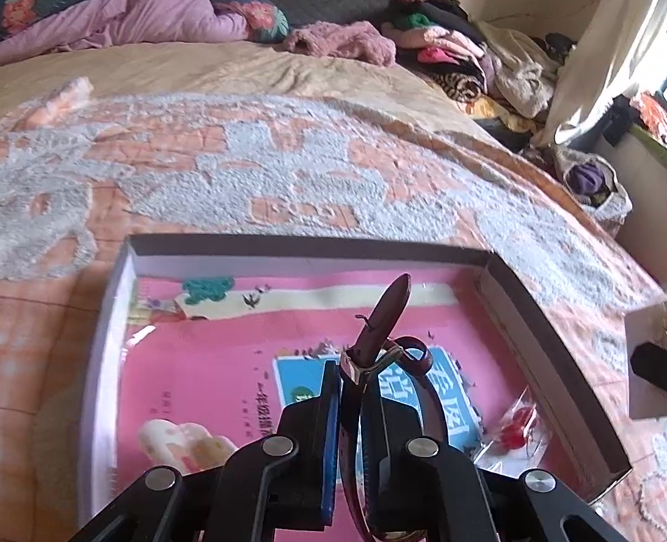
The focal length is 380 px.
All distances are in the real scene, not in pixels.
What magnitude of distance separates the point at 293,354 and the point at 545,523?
7.54 inches

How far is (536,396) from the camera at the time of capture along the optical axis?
243mm

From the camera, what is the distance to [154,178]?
34.7 centimetres

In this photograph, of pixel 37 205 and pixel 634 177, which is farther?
pixel 634 177

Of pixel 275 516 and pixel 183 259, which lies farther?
pixel 183 259

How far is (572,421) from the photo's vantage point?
21.5 cm

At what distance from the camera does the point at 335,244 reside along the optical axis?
0.28m

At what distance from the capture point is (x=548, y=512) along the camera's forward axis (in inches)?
2.03

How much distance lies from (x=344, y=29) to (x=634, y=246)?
1554 millimetres

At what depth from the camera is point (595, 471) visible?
0.18m

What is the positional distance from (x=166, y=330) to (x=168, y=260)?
0.05m

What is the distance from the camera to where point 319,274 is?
11.11 inches

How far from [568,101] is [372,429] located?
179.4cm

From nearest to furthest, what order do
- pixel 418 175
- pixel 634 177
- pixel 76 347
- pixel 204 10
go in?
pixel 76 347 → pixel 418 175 → pixel 204 10 → pixel 634 177

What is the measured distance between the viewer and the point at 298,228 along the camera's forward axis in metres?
0.34

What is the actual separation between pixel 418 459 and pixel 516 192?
590 millimetres

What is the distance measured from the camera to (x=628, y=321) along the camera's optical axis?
15.7cm

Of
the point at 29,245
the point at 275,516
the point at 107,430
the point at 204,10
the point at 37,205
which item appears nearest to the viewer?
the point at 275,516

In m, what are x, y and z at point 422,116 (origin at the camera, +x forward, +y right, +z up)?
(0.784, 0.199, 0.351)

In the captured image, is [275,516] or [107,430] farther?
[107,430]

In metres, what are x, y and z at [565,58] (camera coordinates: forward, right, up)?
(1.441, 1.177, 1.114)

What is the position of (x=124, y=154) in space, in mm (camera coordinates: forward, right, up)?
(374, -242, 136)

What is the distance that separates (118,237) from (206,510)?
0.27m
